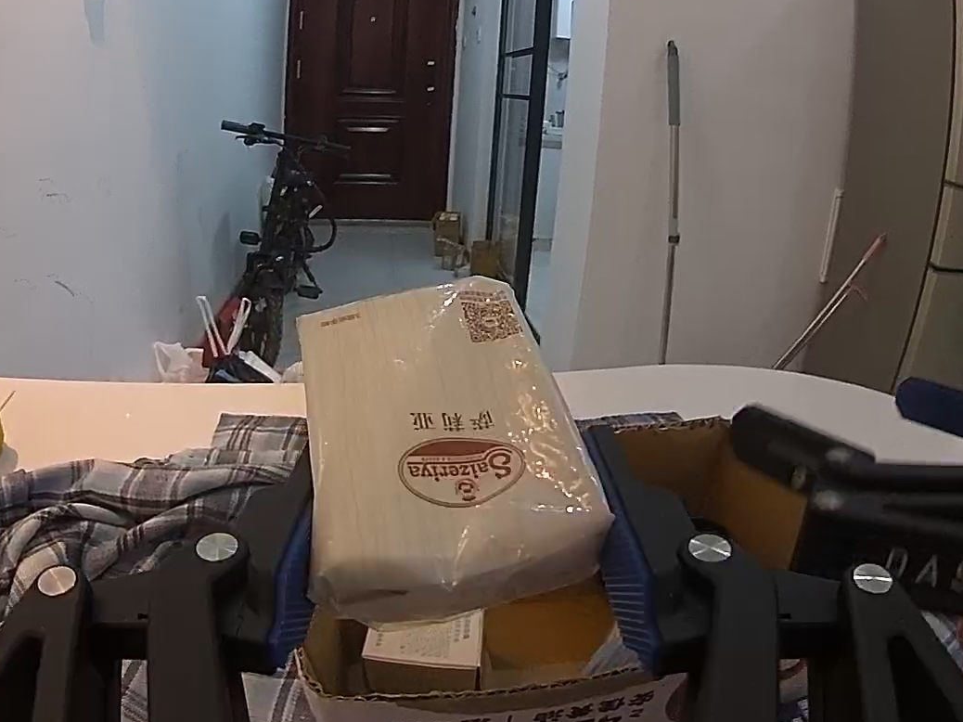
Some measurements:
1. I'm curious how wide the wrapped noodle packet is. (Unit: m)
0.049 m
2. camera to the wrapped noodle packet distance pls
(Unit: m)
0.098 m
